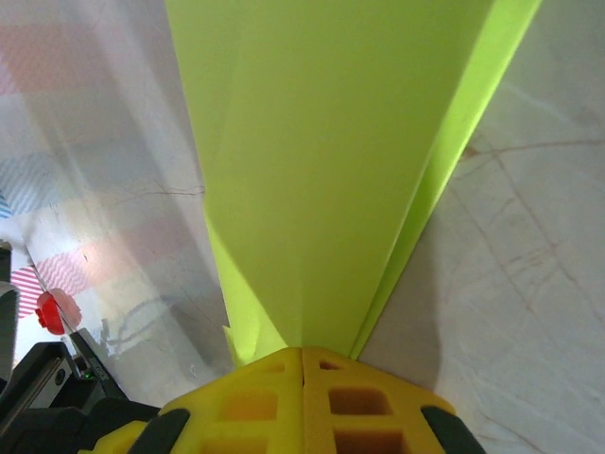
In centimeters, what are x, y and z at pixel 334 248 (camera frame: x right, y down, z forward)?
(0.7, 0.4, 7.2)

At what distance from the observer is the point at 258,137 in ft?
0.25

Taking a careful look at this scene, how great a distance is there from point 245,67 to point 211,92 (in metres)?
0.01

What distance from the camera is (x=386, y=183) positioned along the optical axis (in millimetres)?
58

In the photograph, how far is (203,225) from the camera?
0.357 feet

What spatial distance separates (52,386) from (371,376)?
12.9cm

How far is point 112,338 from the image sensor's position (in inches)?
11.69

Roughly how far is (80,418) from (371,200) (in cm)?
11.8

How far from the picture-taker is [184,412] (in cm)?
6.3

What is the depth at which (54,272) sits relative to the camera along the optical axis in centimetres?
41.5

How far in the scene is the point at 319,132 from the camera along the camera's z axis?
0.210ft

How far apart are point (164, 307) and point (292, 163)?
0.12m

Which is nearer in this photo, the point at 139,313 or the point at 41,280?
the point at 139,313

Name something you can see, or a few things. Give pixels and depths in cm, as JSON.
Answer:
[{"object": "paper", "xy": [320, 162], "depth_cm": 6.6}]

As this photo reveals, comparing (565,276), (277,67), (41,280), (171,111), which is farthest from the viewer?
(41,280)

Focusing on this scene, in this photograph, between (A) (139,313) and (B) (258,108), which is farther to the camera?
(A) (139,313)

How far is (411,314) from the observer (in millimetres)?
65

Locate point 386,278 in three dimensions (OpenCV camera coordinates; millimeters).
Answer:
(15, 9, 66)
